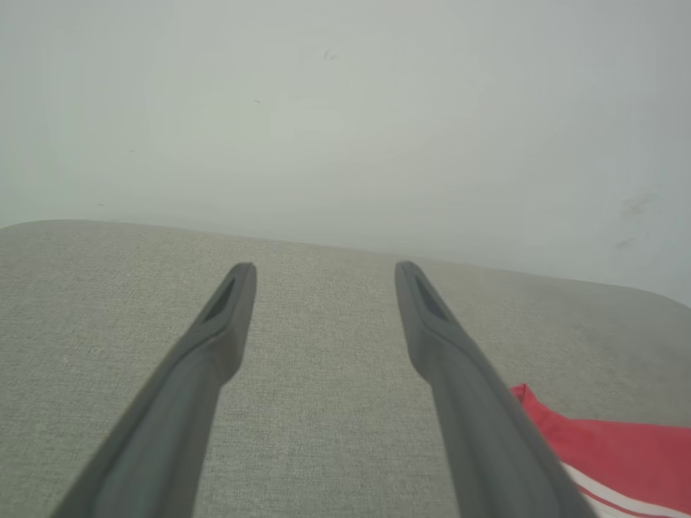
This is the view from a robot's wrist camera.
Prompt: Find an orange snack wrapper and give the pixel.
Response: The camera can't see the orange snack wrapper from here.

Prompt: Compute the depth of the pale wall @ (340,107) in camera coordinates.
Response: It's 60.9 cm away.

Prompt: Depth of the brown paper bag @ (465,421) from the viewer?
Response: There isn't a brown paper bag in this view.

